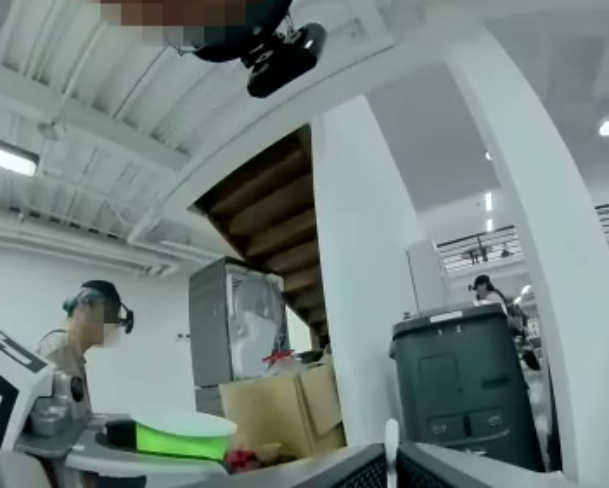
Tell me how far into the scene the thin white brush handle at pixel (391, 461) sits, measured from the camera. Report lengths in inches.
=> 3.0 in
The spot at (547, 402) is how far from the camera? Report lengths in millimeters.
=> 743 mm
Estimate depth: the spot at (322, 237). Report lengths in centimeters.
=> 126.7 cm
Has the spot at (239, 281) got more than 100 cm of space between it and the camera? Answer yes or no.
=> yes
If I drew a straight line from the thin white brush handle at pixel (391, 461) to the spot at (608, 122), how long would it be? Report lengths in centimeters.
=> 502.3 cm
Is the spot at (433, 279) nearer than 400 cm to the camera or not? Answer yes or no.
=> yes
